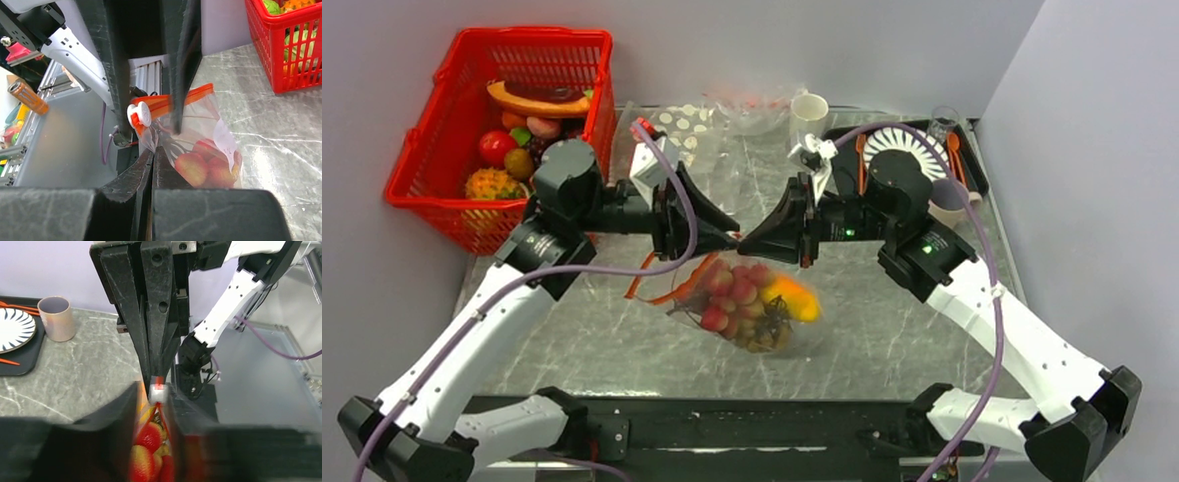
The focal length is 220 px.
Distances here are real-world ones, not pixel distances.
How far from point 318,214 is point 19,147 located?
88.5 cm

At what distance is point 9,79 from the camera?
2151mm

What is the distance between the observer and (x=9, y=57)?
128.3 cm

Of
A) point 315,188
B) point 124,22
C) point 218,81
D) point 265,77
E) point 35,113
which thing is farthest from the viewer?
point 35,113

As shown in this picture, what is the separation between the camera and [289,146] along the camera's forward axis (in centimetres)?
46.7

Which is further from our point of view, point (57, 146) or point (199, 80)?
point (57, 146)

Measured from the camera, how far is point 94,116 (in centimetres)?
75.3

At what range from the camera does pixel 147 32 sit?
0.522 ft

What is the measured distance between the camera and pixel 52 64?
1107mm

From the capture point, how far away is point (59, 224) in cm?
3.1

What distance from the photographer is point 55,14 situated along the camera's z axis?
1.375 ft

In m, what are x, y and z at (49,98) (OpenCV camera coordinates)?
(-0.478, -0.096, 0.928)

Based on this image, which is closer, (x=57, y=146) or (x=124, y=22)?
(x=124, y=22)

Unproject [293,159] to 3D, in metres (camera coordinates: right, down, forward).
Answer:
(0.279, 0.082, 0.449)

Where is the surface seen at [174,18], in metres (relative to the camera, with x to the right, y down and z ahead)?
(0.007, -0.056, 0.119)

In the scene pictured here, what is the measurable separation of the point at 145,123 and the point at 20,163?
31.33 inches

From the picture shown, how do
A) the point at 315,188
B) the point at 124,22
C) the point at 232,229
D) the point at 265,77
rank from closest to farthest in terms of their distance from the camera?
the point at 232,229
the point at 124,22
the point at 315,188
the point at 265,77

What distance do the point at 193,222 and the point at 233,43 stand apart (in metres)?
0.79

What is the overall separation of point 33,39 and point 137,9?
0.35 m

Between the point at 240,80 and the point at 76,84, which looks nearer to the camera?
the point at 240,80

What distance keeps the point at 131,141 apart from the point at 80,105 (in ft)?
1.07

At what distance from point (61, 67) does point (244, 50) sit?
0.83 metres

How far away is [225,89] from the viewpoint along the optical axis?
62.4 cm
